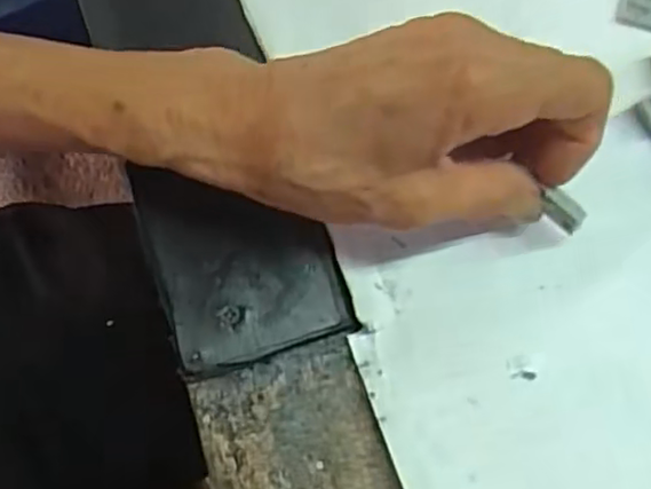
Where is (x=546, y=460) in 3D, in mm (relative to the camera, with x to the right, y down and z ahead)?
(69, 67, 240)

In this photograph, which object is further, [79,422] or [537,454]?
[79,422]

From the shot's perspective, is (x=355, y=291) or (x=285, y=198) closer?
(x=285, y=198)

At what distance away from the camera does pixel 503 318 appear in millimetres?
254

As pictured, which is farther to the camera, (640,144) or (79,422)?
(79,422)

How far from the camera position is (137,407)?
1.077 feet

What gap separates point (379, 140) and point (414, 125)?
0.034 feet

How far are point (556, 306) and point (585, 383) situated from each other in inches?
1.02

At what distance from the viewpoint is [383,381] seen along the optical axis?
24.7 cm

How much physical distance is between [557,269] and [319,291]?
0.082m

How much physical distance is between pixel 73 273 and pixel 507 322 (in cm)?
18.5

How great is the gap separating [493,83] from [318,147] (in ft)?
0.161

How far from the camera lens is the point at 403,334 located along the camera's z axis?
9.98 inches

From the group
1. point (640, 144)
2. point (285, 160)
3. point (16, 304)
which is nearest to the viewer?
point (285, 160)

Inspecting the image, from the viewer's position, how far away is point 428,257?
0.862 ft

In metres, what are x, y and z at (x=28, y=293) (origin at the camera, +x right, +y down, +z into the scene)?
(-0.130, 0.021, 0.320)

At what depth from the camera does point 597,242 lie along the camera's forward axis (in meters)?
0.261

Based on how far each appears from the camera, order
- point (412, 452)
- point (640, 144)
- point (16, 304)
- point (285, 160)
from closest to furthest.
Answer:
point (285, 160), point (412, 452), point (640, 144), point (16, 304)

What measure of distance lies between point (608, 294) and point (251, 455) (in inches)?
5.16

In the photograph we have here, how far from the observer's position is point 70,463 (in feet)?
1.082

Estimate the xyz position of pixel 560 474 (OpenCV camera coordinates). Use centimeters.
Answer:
(7.3, 7.1, 23.9)

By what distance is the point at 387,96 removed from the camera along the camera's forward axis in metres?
0.197

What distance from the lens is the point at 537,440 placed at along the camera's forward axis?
0.792ft
